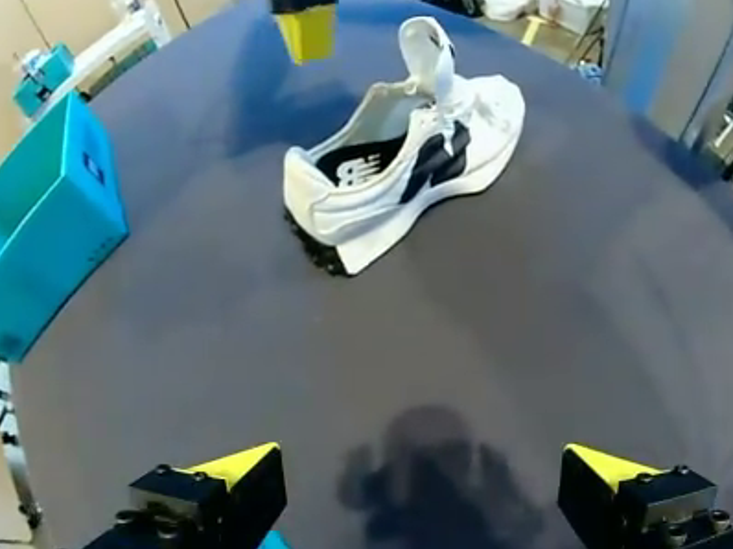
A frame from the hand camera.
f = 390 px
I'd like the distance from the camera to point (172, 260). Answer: approx. 42.2cm
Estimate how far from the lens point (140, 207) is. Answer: approx. 48.5cm
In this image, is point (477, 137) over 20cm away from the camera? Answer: yes
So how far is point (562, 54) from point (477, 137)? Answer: approx. 197.8cm
